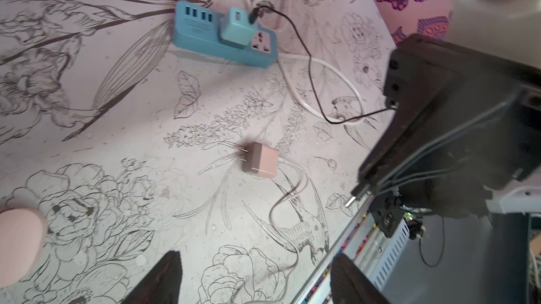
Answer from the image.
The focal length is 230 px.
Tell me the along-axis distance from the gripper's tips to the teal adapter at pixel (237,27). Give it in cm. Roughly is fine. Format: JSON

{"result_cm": 25}

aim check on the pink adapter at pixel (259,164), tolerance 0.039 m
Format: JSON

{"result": false}

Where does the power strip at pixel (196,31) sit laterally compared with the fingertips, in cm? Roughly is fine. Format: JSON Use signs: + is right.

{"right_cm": -8}

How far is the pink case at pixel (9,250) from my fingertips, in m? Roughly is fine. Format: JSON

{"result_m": 0.24}

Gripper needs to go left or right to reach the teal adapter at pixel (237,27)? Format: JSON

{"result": "left"}

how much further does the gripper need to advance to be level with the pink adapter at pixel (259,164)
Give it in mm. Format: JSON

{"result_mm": 206}

